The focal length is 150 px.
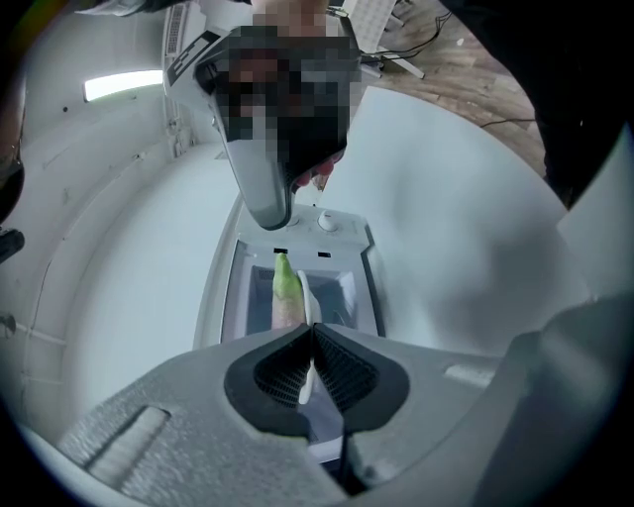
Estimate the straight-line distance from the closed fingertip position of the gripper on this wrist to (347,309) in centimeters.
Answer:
19.1

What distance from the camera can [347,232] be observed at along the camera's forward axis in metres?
0.284

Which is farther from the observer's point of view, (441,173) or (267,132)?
(441,173)

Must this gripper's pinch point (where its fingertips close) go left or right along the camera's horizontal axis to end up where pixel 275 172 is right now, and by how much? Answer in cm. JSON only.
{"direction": "left", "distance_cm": 3.4}

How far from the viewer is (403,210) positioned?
229 mm

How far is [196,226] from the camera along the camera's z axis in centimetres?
129.9

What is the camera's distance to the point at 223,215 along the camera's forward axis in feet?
4.843

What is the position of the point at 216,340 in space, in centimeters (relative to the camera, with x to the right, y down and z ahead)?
(-76.5, 72.1, 93.3)

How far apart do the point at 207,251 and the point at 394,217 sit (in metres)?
1.467

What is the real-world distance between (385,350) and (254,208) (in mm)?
121

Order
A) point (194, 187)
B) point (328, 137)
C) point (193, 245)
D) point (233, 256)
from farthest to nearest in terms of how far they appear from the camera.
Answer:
point (194, 187)
point (193, 245)
point (233, 256)
point (328, 137)

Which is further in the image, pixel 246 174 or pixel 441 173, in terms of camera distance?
pixel 441 173

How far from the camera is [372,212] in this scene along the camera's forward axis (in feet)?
1.017

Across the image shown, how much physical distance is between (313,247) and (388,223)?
15.0 centimetres

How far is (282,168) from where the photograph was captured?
9.5 cm

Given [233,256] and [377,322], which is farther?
[377,322]

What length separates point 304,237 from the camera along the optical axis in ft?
0.837

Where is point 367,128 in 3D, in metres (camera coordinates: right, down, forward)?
(0.140, -0.321, 0.325)

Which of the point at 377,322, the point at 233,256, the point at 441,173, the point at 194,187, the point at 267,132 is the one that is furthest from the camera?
the point at 194,187

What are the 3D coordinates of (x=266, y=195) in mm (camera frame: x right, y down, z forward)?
(-34, -37, 100)

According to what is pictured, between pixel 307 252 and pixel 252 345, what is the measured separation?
0.681 feet

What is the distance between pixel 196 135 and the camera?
7.319 ft

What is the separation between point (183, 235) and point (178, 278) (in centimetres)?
47.4

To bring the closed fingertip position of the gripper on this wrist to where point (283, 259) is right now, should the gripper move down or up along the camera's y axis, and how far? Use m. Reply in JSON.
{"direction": "up", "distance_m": 0.041}

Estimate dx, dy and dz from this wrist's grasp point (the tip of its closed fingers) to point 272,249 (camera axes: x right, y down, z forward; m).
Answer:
(-0.080, -0.052, 0.142)

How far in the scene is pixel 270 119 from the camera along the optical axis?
0.074 m

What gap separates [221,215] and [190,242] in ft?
1.455
